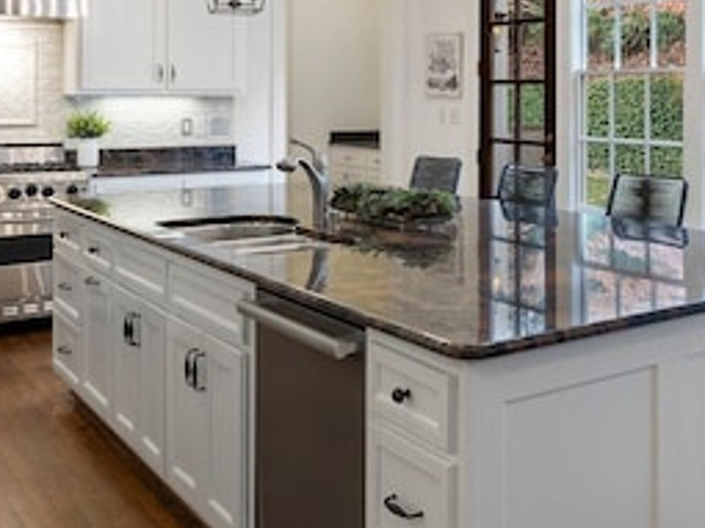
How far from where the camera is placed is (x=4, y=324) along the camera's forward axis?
629cm

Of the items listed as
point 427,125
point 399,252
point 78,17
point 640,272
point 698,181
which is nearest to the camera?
point 640,272

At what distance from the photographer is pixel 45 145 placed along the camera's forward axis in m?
6.52

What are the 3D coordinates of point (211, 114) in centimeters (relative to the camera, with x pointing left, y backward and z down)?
(94, -701, -105)

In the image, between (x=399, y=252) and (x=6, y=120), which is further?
(x=6, y=120)

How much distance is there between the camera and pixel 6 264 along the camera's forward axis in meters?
6.05

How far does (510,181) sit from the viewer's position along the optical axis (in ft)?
14.8

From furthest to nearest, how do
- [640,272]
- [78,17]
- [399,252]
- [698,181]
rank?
1. [78,17]
2. [698,181]
3. [399,252]
4. [640,272]

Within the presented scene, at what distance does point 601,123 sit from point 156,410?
3674mm

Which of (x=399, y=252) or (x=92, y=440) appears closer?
(x=399, y=252)

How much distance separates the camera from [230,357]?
279 centimetres

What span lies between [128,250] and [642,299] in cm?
215

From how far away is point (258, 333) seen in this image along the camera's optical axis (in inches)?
103

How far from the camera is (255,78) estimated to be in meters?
6.96

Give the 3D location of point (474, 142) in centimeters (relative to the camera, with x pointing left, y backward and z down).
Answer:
(-90, -713, -89)

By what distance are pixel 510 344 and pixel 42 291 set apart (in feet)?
15.9

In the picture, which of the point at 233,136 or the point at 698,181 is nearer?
the point at 698,181

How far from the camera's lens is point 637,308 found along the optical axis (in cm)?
198

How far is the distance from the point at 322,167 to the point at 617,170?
113 inches

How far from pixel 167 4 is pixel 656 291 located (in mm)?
5044

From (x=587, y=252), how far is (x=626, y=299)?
0.69 m

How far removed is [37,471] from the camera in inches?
154

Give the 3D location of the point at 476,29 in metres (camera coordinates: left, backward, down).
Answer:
(-0.90, -6.97, -1.70)
